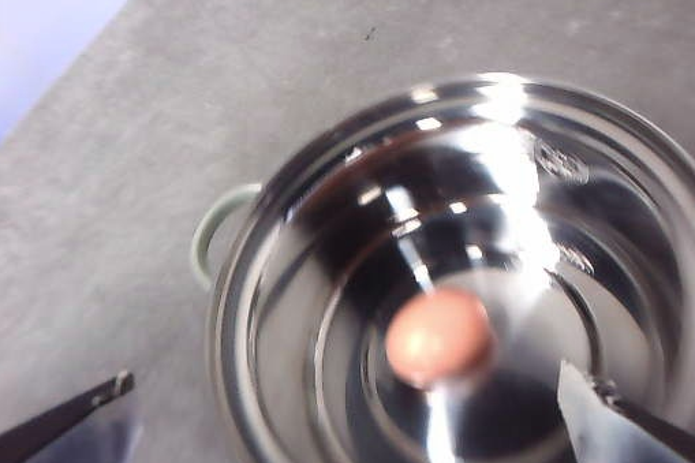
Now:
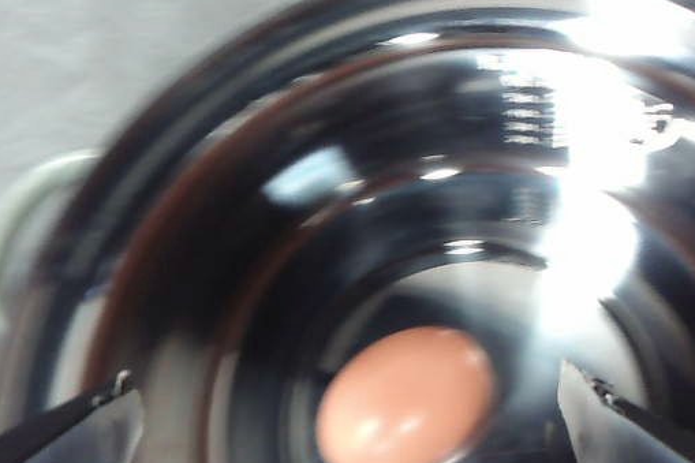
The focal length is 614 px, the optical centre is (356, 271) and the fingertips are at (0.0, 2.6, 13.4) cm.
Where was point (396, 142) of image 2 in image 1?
[431, 187]
